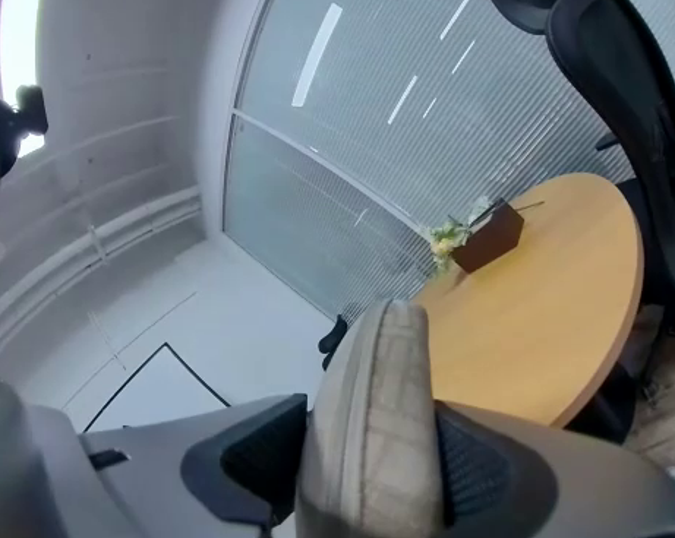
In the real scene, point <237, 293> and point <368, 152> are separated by 1.46 meters, point to point.
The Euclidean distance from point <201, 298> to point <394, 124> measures 1.83 meters.
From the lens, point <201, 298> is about 1.71 meters away.
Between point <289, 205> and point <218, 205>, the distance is 0.78 meters.
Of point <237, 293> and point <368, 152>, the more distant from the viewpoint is point <237, 293>.
